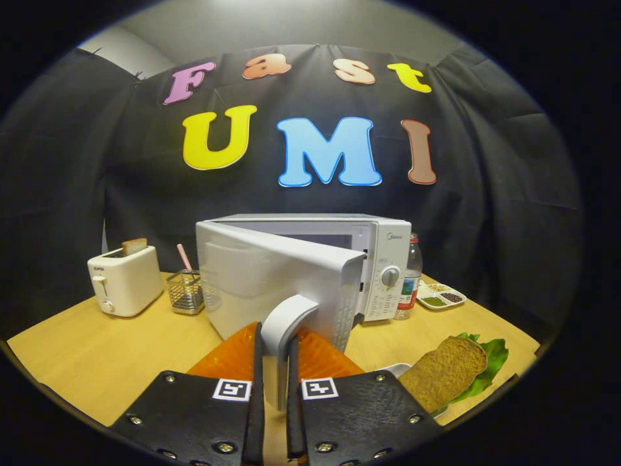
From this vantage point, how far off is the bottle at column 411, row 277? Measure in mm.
About 403 mm.
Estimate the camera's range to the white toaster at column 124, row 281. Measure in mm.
About 330 mm.
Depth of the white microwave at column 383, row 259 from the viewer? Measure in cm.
About 37.4 cm.
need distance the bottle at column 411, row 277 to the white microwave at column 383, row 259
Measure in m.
About 0.098 m.
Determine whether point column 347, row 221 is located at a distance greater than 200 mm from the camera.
Yes.
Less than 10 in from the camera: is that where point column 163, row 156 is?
No.
